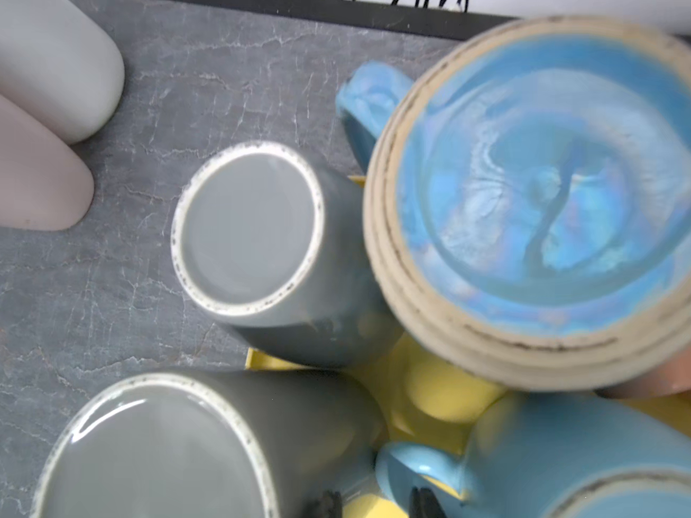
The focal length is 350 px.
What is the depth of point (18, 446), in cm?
25.3
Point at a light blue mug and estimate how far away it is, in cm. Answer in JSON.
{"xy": [563, 162], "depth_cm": 7.5}
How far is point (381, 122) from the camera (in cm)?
11.0
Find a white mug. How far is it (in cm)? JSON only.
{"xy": [21, 38], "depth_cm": 22.2}
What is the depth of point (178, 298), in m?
0.239
